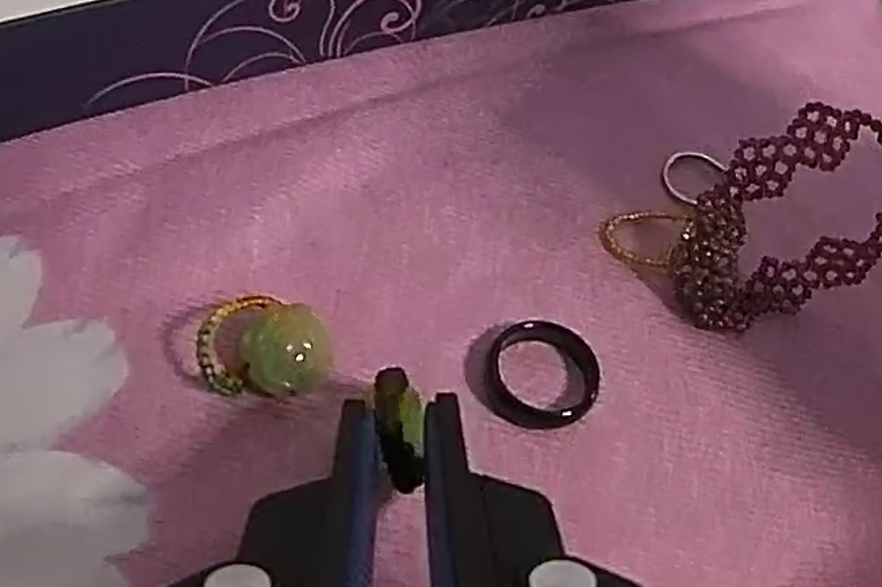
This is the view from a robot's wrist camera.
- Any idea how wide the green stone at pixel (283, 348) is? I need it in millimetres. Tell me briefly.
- Approximately 16 mm.
